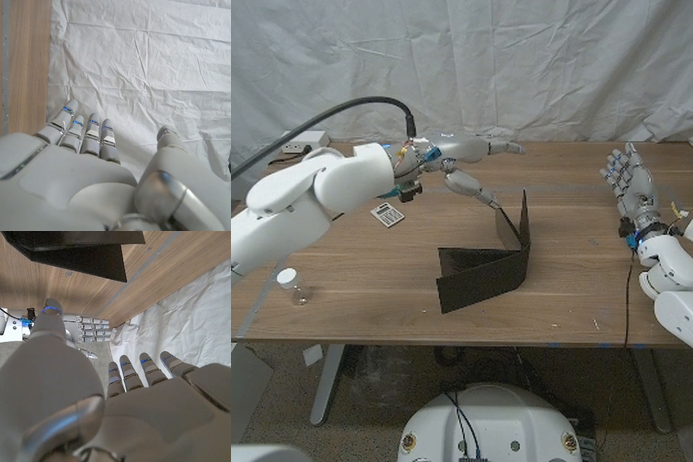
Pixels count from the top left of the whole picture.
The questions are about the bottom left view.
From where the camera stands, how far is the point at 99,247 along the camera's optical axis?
0.858 feet

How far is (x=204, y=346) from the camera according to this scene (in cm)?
56.9

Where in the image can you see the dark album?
[86,249]

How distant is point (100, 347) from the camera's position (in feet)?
3.284

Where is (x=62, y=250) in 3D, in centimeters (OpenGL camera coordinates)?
(-8.2, 13.5, -21.8)

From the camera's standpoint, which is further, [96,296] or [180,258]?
[96,296]

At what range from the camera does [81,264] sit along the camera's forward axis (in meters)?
0.233

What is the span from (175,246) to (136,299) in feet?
0.935

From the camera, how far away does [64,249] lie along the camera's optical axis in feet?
0.722

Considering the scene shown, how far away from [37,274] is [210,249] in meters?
0.512

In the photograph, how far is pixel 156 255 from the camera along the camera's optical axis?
0.428 meters

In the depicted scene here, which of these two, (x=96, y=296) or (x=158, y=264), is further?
(x=96, y=296)

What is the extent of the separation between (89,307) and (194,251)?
1.404 feet

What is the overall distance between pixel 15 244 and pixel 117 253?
177 millimetres

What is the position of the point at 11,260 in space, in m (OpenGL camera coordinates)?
(-0.255, 0.193, -0.340)

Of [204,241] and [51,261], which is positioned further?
[204,241]

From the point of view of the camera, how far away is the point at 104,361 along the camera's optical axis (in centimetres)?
99.4

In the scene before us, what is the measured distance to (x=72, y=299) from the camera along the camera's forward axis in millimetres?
568
